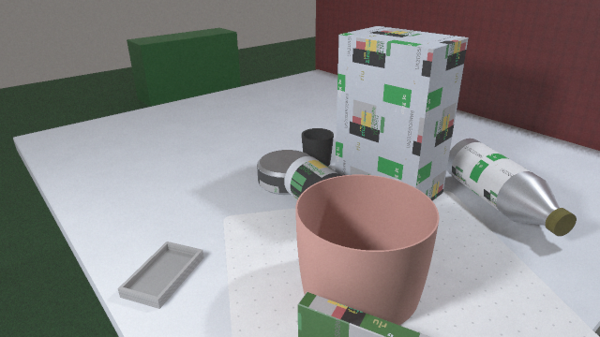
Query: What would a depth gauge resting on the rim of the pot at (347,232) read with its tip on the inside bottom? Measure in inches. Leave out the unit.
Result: 3.7
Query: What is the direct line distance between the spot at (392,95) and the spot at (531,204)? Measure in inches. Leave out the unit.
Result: 8.1
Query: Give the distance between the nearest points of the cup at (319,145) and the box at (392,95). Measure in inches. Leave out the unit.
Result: 1.6
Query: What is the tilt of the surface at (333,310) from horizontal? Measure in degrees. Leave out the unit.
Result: 0
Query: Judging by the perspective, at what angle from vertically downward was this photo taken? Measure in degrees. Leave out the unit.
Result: 63
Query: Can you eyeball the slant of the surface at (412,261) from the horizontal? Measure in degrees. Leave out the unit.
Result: 89
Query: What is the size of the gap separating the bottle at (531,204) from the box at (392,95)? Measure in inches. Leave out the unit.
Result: 0.9
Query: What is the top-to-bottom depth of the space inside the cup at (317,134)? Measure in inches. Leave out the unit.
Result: 1.7
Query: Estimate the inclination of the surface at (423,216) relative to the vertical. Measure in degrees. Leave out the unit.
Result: 1
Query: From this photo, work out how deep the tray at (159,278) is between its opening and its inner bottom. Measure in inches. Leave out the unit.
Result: 0.3
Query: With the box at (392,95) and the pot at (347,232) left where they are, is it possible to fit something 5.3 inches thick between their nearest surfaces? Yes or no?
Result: No.
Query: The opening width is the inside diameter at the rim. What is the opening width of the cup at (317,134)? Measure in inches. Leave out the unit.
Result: 1.7
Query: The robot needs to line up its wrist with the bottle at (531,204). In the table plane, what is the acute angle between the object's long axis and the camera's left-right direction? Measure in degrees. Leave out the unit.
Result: 73
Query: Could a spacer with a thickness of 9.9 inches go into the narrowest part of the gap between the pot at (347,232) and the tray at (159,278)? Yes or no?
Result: No.
